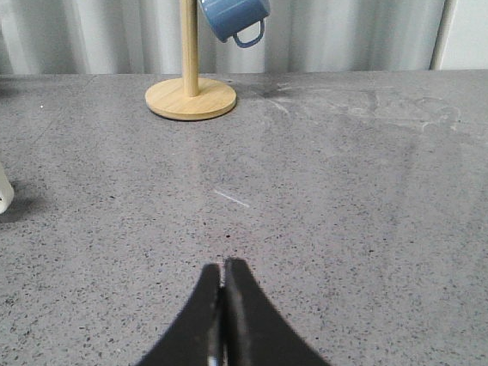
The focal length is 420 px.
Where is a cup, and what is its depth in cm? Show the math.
Pixel: (232, 6)
Opposite edges: (204, 15), (267, 15)
Apparent span = 267 - 204 = 63 px
Real span ≈ 7.7 cm
Depth = focal length · real span / apparent span = 420 · 7.7 / 63 = 51.3 cm
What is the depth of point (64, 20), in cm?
69.2
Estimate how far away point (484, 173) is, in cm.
43.2
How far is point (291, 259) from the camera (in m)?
0.33
